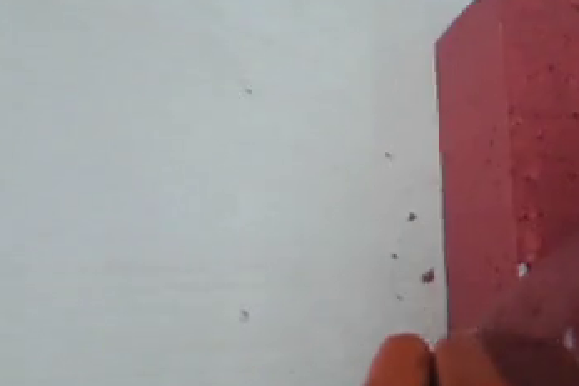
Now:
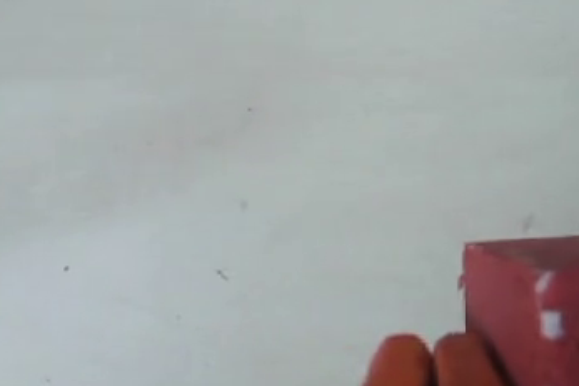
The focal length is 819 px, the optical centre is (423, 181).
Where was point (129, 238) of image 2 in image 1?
out of view
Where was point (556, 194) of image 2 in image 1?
out of view
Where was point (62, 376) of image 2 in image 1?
out of view
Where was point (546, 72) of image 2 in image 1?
out of view
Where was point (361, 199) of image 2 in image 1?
out of view
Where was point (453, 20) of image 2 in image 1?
out of view
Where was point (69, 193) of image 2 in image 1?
out of view
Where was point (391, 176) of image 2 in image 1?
out of view
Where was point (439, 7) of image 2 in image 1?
out of view
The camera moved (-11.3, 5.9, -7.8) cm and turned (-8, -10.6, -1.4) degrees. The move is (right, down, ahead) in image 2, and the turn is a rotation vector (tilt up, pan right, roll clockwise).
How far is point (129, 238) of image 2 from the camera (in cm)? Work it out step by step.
Same point in image 1: out of view, so can't triangulate
Depth by eye ≈ 25.4 cm
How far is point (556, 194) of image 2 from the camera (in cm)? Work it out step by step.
Same point in image 1: out of view, so can't triangulate
Depth by eye ≈ 27.3 cm
